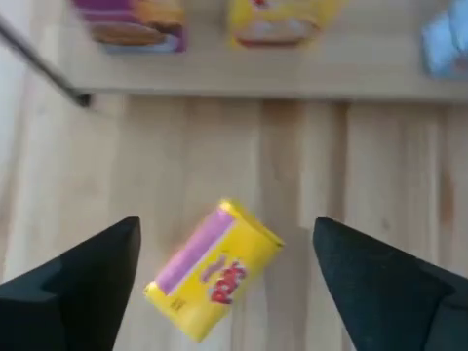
If the pink Raisin Bran cereal box at (x=135, y=25) were dragged vertically to the bottom of the photo, would the bottom-right quarter contain it?
Answer:
no
If the image is split into two equal columns numbered 0 and 1 from the left, which holds the pink Raisin Bran cereal box at (x=135, y=25), column 1 or column 0?
Answer:
column 0
